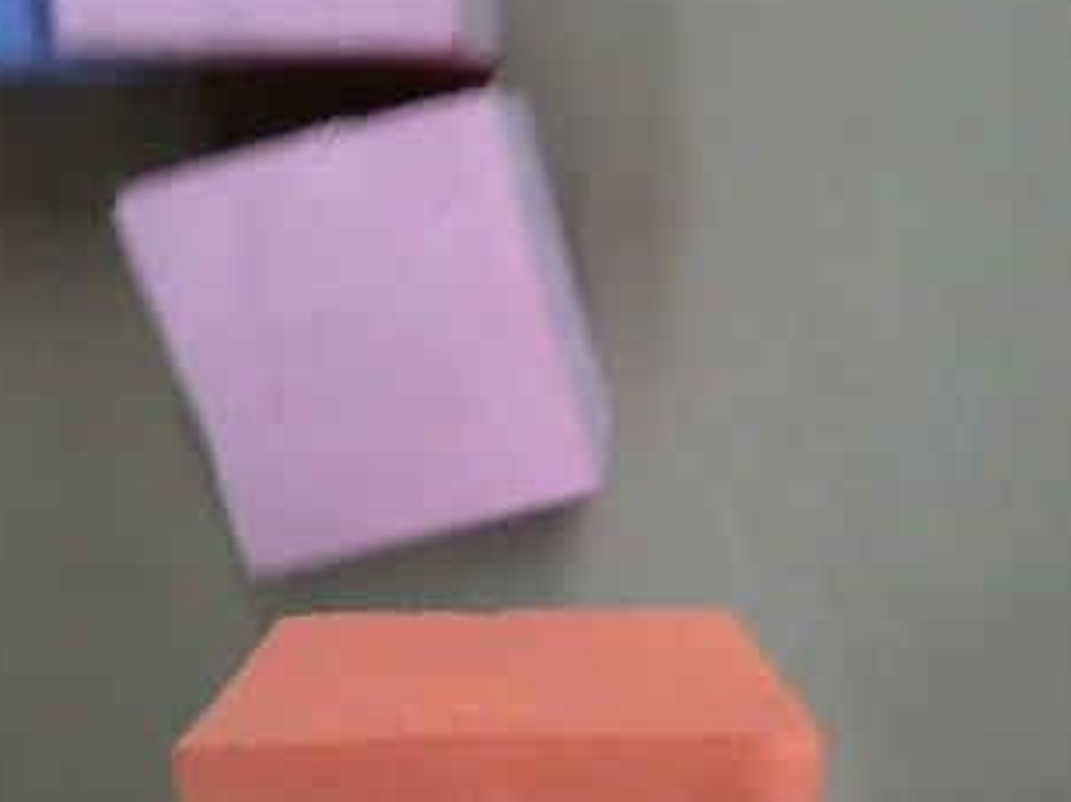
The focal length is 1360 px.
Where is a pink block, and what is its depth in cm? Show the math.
Pixel: (355, 281)
Opposite edges: (313, 132), (425, 534)
Span in the image = √((425 − 313)² + (534 − 132)²) = 417 px
True span ≈ 6.3 cm
Depth = focal length × true span ÷ span in the image = 1360 × 6.3 ÷ 417 = 20.5 cm
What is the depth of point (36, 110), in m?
0.26
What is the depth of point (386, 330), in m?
0.21
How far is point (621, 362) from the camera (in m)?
0.27
